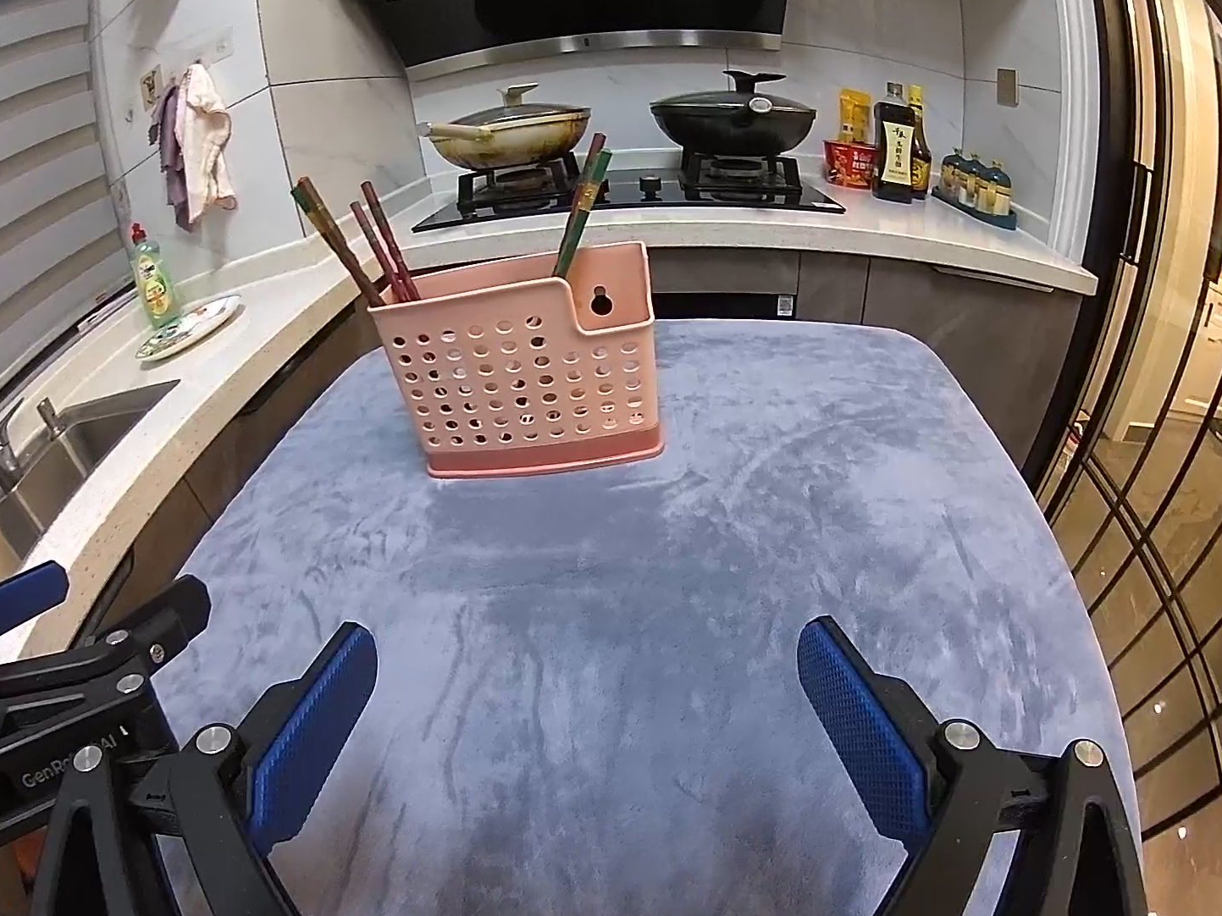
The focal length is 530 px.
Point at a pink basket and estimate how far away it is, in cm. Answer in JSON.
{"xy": [517, 377], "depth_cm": 34.0}
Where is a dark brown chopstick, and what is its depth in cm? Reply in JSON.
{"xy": [380, 220], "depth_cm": 33.5}
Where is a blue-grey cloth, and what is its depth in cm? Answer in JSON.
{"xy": [587, 793], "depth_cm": 21.1}
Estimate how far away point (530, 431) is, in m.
0.37
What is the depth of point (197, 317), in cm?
65.4
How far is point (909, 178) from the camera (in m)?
0.80
